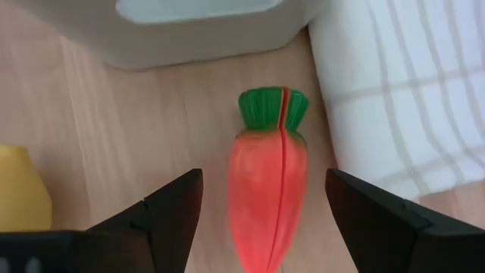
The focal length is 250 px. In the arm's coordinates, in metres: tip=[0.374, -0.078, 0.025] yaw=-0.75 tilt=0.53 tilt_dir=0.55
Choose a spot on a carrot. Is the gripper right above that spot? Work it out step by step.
Carrot: pixel (269, 190)
Going straight down, the gripper lands at: (267, 182)
Error right in the image: about -0.001 m
Error up in the image: about -0.004 m
Image right, in the arm's axes = (cos(yaw), sin(yaw)) = (cos(-0.75), sin(-0.75)) = (0.732, -0.682)
Image up, in the arm's axes = (-sin(yaw), cos(yaw)) = (0.682, 0.732)
Move = error right * image right + error up * image up = -0.001 * (0.732, -0.682) + (-0.004) * (0.682, 0.732) = (-0.003, -0.002) m
New position = tip + move = (0.374, -0.078) + (-0.003, -0.002) = (0.371, -0.080) m
Length of the move = sqrt((-0.003)^2 + (-0.002)^2) = 0.004 m
Lined up (within 0.02 m)? 0.004 < 0.02, so yes
